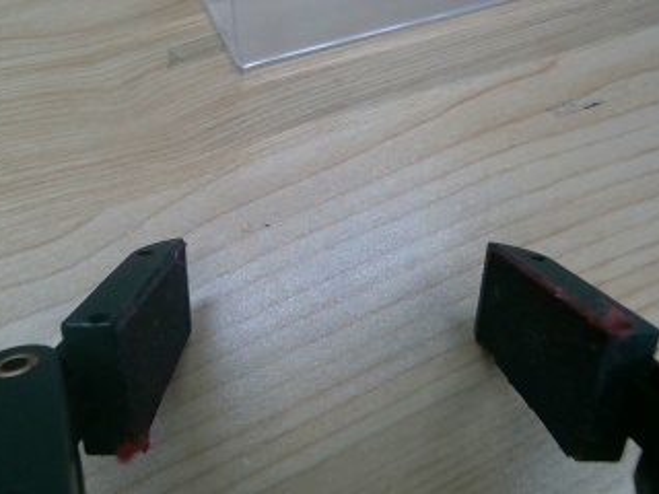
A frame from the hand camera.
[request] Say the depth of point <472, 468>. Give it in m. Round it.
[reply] 0.14
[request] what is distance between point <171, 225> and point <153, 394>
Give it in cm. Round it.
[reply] 9
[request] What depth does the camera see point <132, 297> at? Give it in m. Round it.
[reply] 0.08
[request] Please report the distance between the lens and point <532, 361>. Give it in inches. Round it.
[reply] 4
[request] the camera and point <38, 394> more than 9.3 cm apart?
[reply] no
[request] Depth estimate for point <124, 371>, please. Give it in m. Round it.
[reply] 0.07
